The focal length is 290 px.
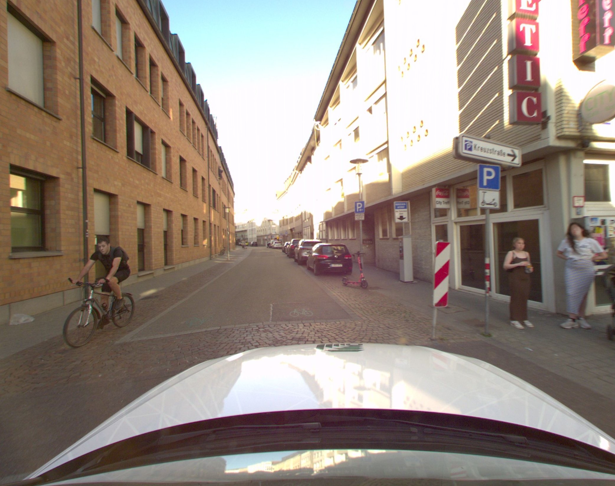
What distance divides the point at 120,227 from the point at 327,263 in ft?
26.9

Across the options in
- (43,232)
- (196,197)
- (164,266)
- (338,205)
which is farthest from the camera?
(196,197)

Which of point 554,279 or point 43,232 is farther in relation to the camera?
point 43,232

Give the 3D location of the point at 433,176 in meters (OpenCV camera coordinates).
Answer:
(4.01, -2.08, 8.63)

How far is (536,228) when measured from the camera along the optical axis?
5.58 metres

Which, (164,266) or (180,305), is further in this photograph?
(164,266)

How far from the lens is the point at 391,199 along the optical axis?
11060mm

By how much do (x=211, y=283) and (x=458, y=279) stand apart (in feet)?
29.8

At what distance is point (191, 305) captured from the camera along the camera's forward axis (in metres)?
7.71

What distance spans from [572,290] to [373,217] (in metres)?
13.5

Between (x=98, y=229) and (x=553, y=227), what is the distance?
1345 cm

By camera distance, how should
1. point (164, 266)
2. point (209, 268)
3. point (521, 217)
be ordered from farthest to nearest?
point (209, 268) → point (164, 266) → point (521, 217)

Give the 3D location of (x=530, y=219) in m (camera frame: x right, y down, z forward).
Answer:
(4.77, -0.49, 5.63)

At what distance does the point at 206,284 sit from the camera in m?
11.8

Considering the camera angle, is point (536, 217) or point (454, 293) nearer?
point (536, 217)

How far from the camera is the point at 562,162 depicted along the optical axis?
4865 mm

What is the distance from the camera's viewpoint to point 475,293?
7.24 meters

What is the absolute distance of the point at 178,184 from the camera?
61.4 feet

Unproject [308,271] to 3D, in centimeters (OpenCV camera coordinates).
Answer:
(13, 142, 1451)

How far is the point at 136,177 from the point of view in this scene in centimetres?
1321

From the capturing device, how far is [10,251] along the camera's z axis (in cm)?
713

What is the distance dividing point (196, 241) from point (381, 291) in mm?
18473

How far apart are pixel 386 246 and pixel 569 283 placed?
30.2ft
